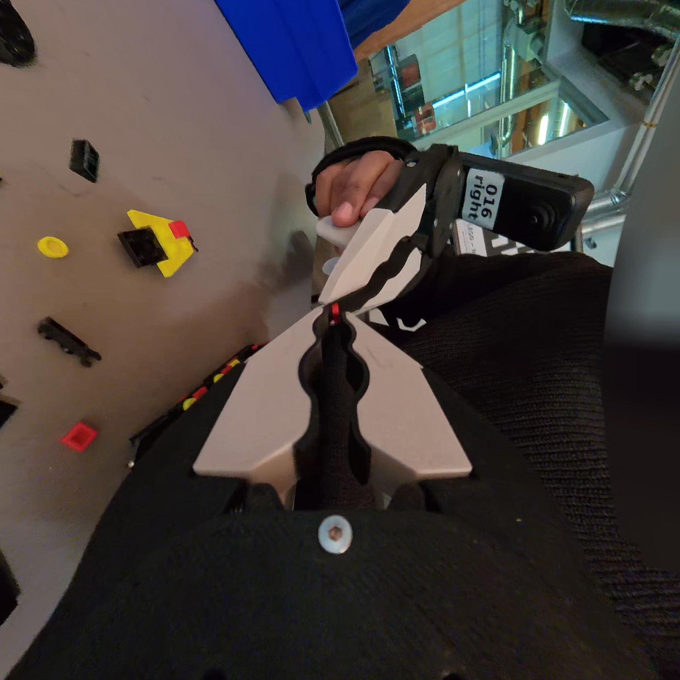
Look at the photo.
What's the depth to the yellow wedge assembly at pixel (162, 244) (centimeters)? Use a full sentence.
From where the picture was taken, the yellow wedge assembly at pixel (162, 244) is about 14.2 centimeters away.
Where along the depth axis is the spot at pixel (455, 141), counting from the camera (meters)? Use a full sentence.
In this image, the depth of the spot at pixel (455, 141) is roughly 3.786 meters.
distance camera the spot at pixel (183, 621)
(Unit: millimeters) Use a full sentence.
Looking through the camera, the spot at pixel (183, 621) is about 41 millimeters away.
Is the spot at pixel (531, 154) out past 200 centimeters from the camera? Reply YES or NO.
YES.
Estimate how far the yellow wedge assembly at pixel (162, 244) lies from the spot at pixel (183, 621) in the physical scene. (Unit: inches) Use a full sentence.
The segment joining the spot at pixel (183, 621) and the yellow wedge assembly at pixel (162, 244) has a length of 5.9 inches.
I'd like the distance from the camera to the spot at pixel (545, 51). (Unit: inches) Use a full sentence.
In camera coordinates, the spot at pixel (545, 51) has a depth of 123.4 inches.
